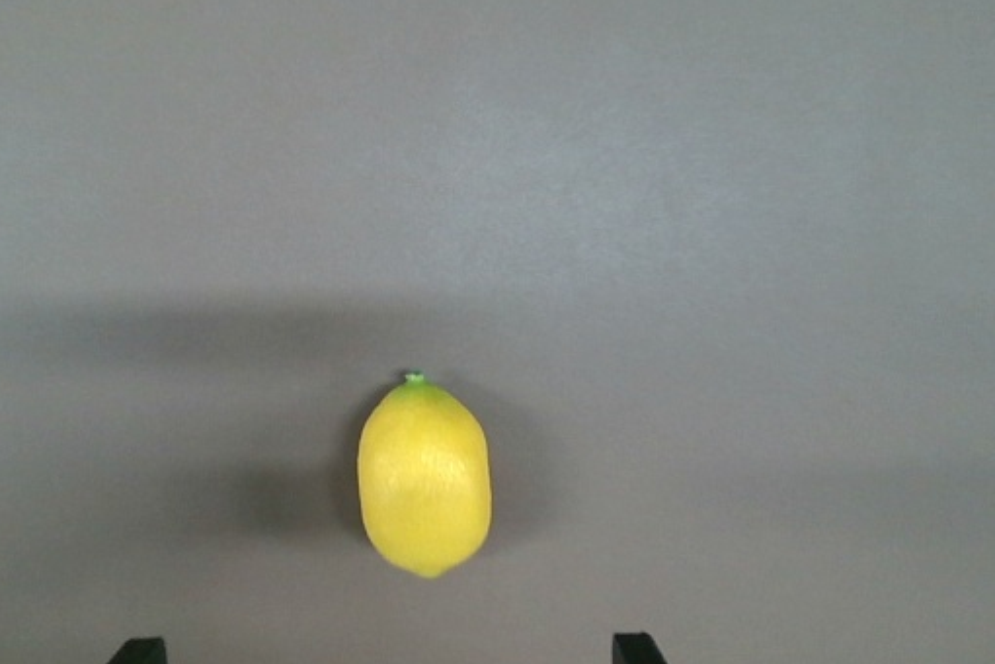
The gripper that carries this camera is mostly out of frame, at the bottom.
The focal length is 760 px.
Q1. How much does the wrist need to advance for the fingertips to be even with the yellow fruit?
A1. Around 0.151 meters to go.

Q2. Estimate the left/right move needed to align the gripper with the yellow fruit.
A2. Roughly 0.006 meters to the right for the yellow fruit.

